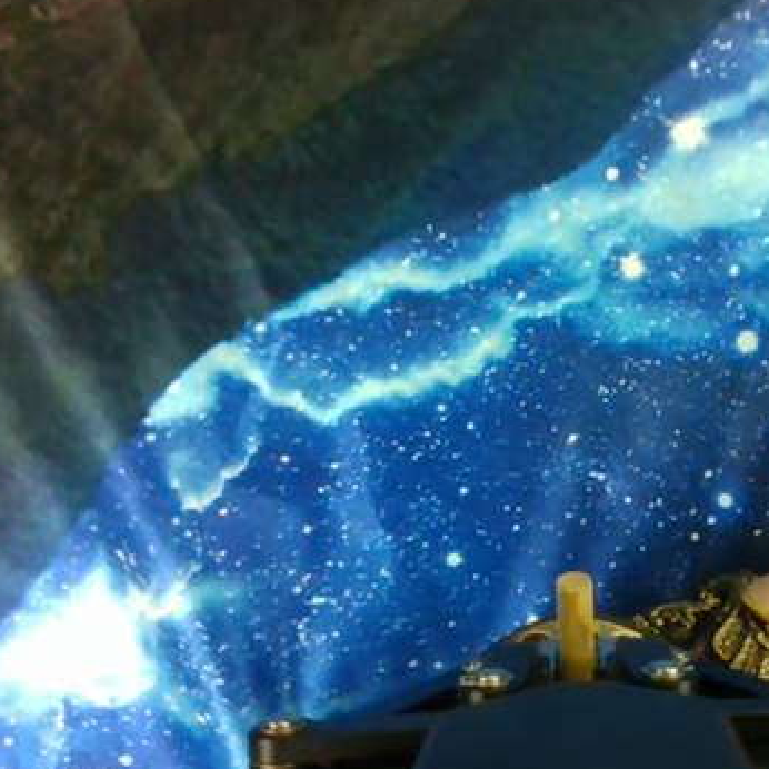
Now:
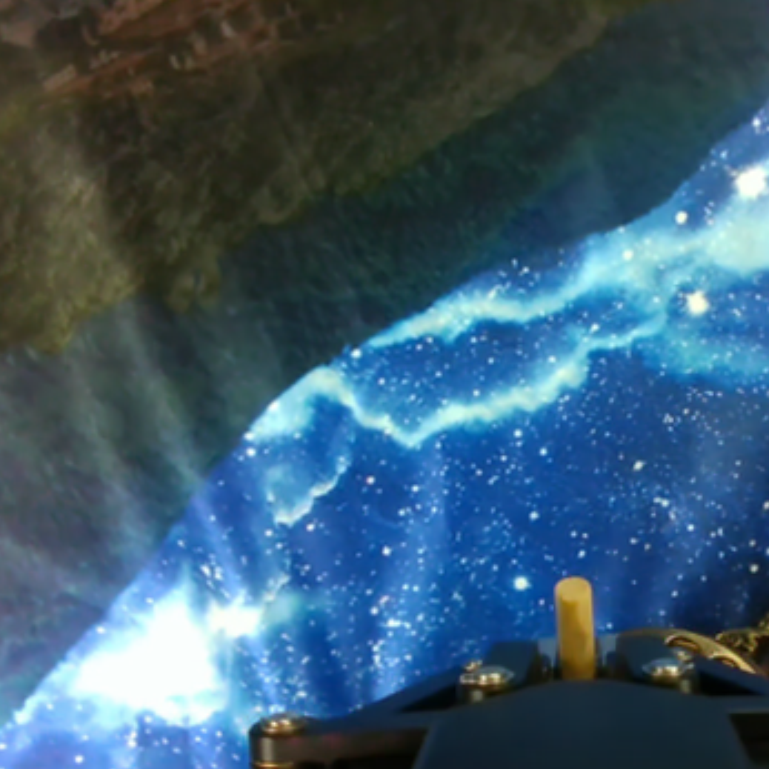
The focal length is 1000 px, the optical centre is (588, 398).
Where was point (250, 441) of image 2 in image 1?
[149, 425]
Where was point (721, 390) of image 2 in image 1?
[659, 357]
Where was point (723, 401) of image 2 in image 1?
[661, 369]
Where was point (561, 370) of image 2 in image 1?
[485, 340]
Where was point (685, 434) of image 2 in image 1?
[621, 405]
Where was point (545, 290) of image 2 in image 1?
[464, 256]
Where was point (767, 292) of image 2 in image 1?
[708, 252]
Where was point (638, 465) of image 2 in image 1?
[572, 438]
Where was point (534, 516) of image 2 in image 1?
[464, 491]
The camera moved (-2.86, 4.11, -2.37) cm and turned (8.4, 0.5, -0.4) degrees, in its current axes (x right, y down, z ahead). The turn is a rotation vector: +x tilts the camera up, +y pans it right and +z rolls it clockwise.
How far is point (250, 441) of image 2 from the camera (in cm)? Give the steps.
Match in image 1: (149, 425)
Lens distortion: small
With the camera's turn undone = (149, 425) rotated by (-8.4, -0.5, 0.4) degrees = (131, 571)
Parallax in y = 571 - 441 = 130 px
Pixels from centre = 571 - 398 = 173 px
Depth = (focal length × move down - pixels from centre × move ahead) / parallax = (1000 × 4.11 - 173 × (-2.37)) / 130 = (4110 - (-410.01)) / 130 = 4520.01 / 130 = 34.8 cm
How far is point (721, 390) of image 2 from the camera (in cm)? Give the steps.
Match in image 1: (659, 357)
Lens distortion: small
With the camera's turn undone = (659, 357) rotated by (-8.4, -0.5, 0.4) degrees = (650, 504)
Parallax in y = 504 - 390 = 114 px
Pixels from centre = 504 - 398 = 106 px
Depth = (focal length × move down - pixels from centre × move ahead) / parallax = (1000 × 4.11 - 106 × (-2.37)) / 114 = (4110 - (-251.22)) / 114 = 4361.22 / 114 = 38.3 cm
